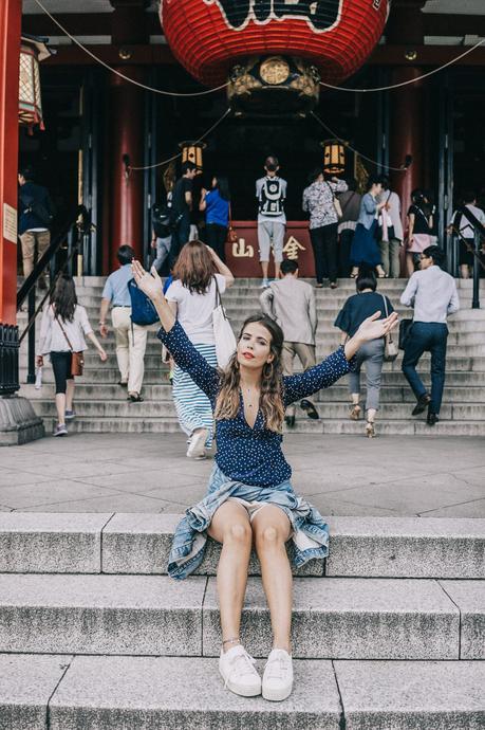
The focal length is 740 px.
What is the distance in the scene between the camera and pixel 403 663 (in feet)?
9.67

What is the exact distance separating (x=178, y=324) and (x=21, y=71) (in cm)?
421

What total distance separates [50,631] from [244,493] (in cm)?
97

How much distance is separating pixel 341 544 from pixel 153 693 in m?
1.06

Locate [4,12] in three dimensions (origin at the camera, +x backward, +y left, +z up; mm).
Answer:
(-6090, 1956, 2899)

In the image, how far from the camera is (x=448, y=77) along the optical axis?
11523 millimetres

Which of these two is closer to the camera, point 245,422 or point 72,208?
point 245,422

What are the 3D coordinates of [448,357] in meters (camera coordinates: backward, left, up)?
(-8.19, -2.28, 0.09)

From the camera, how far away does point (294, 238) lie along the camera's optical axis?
12.0m

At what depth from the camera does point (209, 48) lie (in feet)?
22.7

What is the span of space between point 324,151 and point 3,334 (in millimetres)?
8040

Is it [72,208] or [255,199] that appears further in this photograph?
[255,199]

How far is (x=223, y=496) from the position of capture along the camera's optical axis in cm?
314

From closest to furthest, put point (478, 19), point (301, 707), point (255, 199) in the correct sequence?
point (301, 707)
point (478, 19)
point (255, 199)

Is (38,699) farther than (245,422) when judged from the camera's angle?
No

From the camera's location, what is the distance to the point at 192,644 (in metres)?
2.99

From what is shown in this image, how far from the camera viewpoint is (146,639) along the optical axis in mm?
2996

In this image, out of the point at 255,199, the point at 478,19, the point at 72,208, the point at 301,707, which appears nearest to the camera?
the point at 301,707

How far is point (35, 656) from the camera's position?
300cm

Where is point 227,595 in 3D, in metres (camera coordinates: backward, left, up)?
(-2.78, 0.06, -0.86)

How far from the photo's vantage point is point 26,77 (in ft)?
21.5

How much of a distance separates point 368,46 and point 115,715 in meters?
6.44

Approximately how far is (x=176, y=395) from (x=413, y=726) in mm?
3172
